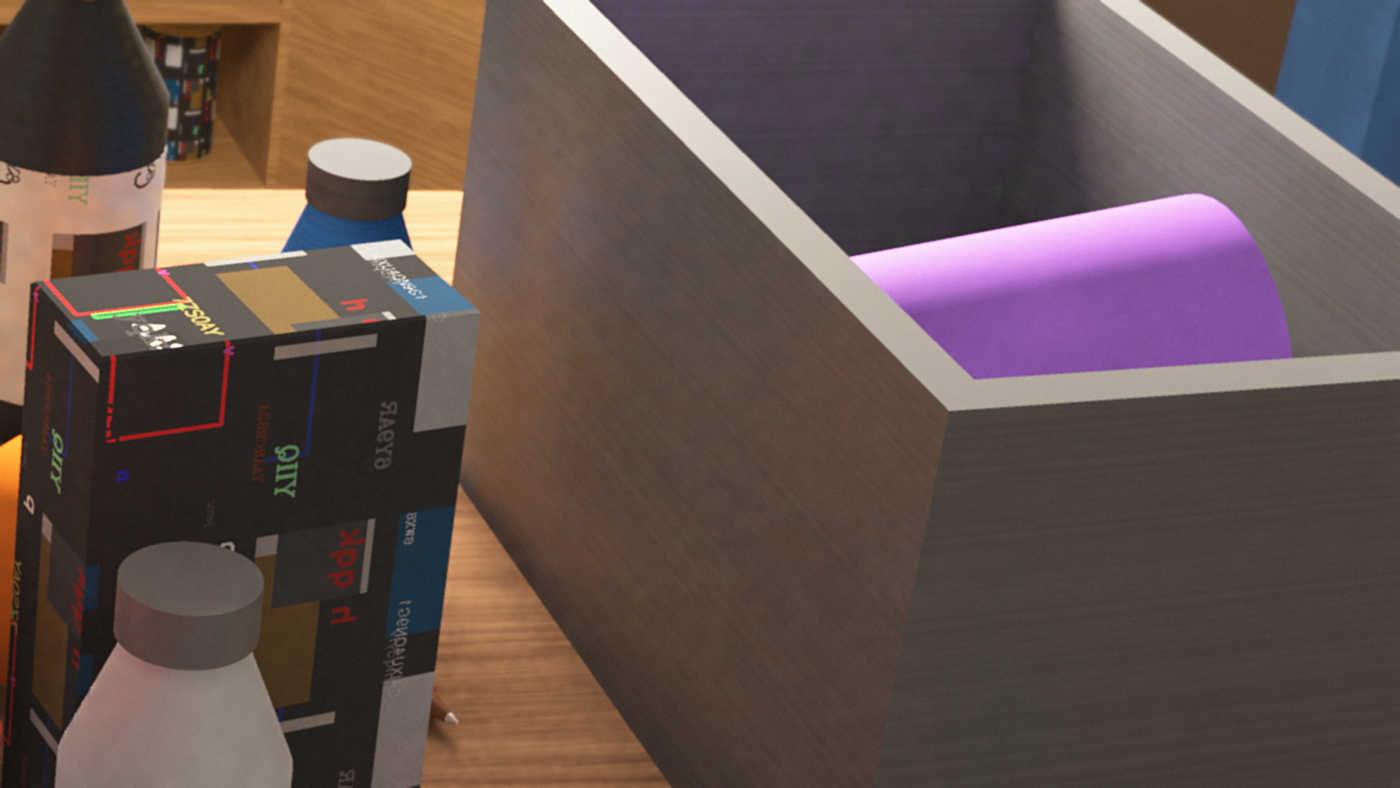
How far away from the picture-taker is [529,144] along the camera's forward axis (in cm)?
95.2

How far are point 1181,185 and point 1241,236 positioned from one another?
0.13 meters

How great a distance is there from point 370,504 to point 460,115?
6.087 ft

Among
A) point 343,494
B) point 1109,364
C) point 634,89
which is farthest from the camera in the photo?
point 634,89

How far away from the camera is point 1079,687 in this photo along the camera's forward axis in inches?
31.04

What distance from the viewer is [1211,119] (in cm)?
95.8

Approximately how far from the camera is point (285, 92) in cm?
265.9

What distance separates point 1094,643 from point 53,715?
9.80 inches

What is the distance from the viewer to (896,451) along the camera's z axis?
2.478ft

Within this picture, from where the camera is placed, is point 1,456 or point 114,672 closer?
point 114,672

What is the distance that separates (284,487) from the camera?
2.325ft

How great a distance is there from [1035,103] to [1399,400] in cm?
28.6

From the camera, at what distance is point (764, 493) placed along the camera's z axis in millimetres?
821

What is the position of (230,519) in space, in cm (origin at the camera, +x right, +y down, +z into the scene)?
(-10.3, 2.7, 70.5)

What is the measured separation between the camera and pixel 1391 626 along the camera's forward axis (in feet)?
2.70

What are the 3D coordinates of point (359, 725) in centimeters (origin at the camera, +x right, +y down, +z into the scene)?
(-7.9, 7.7, 75.2)

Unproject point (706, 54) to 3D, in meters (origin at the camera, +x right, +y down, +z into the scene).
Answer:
(0.002, -0.105, 1.001)

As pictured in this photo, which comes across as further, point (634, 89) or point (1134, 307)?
point (634, 89)

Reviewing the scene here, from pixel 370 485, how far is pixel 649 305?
0.575 ft

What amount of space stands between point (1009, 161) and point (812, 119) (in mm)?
77

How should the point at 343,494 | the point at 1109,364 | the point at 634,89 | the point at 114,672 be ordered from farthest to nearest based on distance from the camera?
the point at 634,89
the point at 1109,364
the point at 343,494
the point at 114,672

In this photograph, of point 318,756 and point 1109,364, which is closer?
point 318,756

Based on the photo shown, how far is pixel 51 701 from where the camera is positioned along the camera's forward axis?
2.355ft
